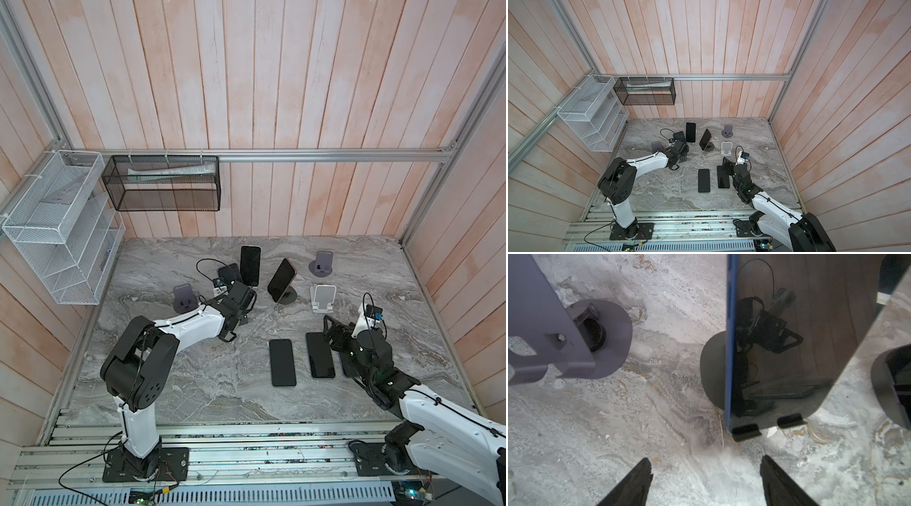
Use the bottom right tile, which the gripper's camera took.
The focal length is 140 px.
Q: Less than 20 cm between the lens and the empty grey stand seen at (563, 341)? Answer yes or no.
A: Yes
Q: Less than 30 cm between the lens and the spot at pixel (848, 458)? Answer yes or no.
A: Yes
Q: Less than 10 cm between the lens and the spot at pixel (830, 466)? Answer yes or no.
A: No
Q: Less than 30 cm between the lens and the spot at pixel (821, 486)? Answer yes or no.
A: Yes
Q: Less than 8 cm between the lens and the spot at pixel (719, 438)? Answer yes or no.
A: No
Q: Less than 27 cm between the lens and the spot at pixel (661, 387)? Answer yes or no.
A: Yes
